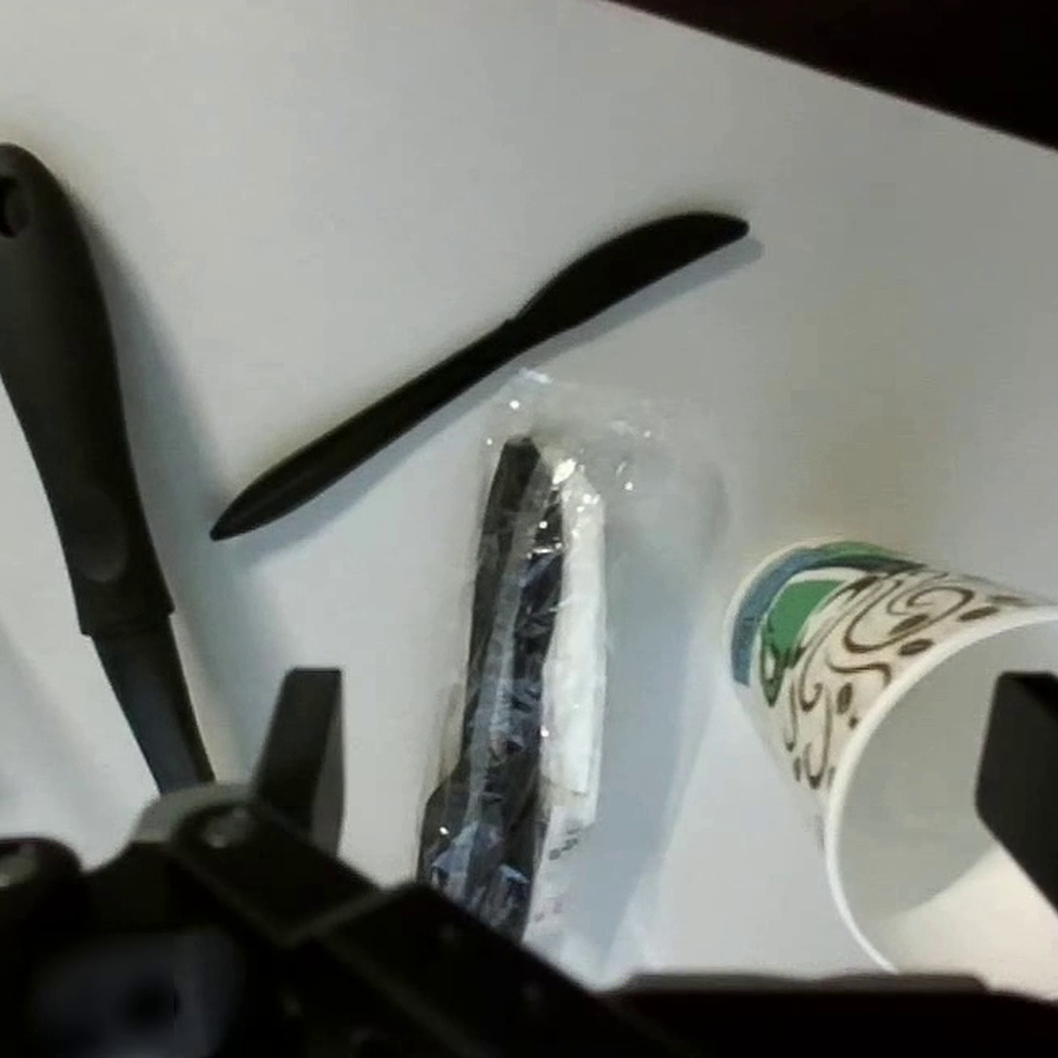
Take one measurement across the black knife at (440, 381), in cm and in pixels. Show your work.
Actual size ~ 15.3 cm
Endpoints: (221, 514), (716, 214)
Apparent size = sqrt((716 - 221)**2 + (514 - 214)**2) = 579 px
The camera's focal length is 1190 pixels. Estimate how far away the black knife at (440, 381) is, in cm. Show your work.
Depth = focal length * actual size / apparent size = 1190 * 15.3 / 579 = 31.4 cm
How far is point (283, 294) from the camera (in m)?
0.312
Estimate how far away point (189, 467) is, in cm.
32.3
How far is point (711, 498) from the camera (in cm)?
34.0
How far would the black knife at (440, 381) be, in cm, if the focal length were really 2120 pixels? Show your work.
Depth = focal length * actual size / apparent size = 2120 * 15.3 / 579 = 56.0 cm
